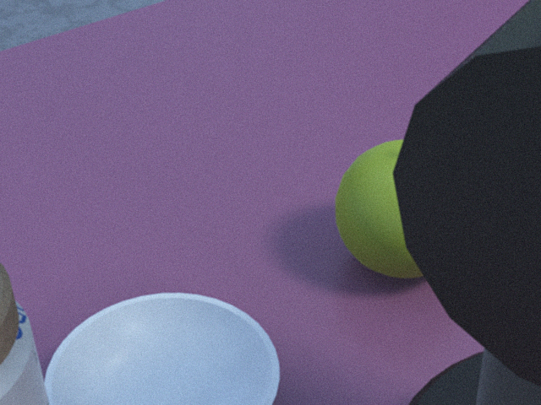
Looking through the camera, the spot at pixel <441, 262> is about 26.5 centimetres away.
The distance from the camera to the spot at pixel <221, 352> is 44.1 centimetres.
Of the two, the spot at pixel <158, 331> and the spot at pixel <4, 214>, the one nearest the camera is the spot at pixel <158, 331>.
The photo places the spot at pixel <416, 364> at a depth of 44.5 centimetres.
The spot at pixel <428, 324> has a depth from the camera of 46.3 centimetres.
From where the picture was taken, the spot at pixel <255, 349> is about 42.9 centimetres away.
